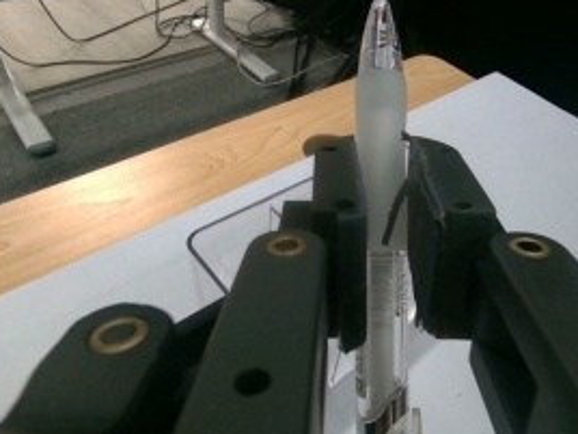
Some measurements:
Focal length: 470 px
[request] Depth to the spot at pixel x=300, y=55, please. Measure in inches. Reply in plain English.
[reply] Along the camera's viewing axis, the spot at pixel x=300, y=55 is 71.4 inches out.
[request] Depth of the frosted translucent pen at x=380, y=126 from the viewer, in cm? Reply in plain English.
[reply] The distance from the camera to the frosted translucent pen at x=380, y=126 is 10.1 centimetres.
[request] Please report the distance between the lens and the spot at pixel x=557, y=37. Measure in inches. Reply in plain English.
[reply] The spot at pixel x=557, y=37 is at a depth of 38.6 inches.
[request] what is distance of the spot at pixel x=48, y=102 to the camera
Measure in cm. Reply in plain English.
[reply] The distance from the camera to the spot at pixel x=48, y=102 is 150.8 centimetres.
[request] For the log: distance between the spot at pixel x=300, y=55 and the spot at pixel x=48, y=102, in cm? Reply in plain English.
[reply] The spot at pixel x=48, y=102 lies at a distance from the spot at pixel x=300, y=55 of about 86.9 centimetres.
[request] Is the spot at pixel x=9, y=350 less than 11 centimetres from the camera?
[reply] Nope
